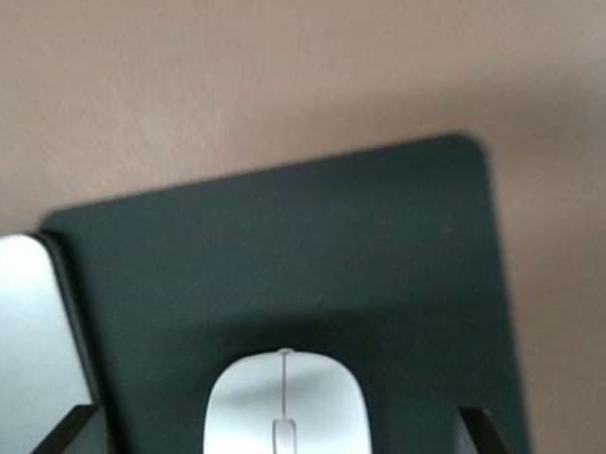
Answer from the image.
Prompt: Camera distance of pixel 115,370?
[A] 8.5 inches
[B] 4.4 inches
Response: [A]

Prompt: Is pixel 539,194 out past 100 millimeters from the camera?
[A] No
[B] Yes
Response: [B]

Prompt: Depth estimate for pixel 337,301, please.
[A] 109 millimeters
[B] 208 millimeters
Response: [B]

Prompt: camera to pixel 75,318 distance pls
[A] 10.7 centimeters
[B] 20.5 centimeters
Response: [B]

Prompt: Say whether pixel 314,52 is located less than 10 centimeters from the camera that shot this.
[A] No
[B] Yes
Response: [A]

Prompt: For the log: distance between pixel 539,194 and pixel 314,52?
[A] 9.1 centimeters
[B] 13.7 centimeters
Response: [A]

